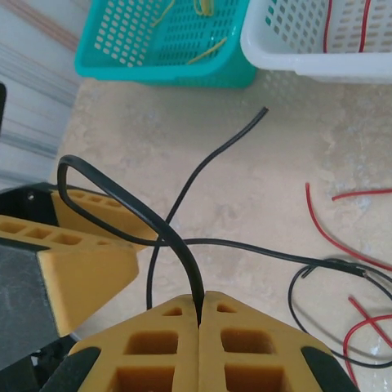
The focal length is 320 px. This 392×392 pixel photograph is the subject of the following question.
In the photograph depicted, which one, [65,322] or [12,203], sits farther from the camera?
[12,203]

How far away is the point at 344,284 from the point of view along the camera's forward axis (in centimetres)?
29.7

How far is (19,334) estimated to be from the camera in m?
0.122

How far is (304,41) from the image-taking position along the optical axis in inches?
13.02

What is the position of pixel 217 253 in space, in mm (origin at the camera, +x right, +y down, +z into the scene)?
(25, 68, 381)

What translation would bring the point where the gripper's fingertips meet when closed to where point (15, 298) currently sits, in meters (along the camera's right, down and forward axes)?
(-0.068, 0.005, 0.025)

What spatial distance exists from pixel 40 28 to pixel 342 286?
664mm

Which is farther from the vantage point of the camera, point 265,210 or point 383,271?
point 265,210

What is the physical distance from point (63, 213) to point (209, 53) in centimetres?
33.5

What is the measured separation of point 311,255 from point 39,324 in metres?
0.264

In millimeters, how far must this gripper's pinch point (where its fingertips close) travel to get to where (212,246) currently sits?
294

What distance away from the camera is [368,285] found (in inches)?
11.28

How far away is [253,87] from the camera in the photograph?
15.59 inches

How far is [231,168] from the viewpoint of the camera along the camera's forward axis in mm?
391

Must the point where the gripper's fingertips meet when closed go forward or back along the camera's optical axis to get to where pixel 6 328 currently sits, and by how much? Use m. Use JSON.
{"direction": "forward", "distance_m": 0.028}

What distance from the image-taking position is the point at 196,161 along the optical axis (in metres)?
0.423

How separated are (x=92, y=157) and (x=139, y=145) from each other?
0.367ft

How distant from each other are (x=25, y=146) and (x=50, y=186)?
1.687 feet

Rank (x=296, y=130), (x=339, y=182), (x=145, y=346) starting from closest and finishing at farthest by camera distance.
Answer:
(x=145, y=346), (x=339, y=182), (x=296, y=130)

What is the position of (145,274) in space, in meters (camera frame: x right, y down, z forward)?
(-0.068, 0.107, 0.438)

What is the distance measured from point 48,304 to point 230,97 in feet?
1.157

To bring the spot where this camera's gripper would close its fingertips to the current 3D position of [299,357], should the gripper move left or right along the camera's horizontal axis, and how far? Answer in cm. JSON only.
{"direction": "right", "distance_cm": 1.8}

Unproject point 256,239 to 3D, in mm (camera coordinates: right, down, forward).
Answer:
(67, 47, 356)

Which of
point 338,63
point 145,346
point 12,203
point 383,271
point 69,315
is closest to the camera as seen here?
point 145,346

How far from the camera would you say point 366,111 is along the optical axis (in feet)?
1.034

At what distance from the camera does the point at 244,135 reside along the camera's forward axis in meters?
0.389

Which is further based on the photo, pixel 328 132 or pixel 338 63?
pixel 328 132
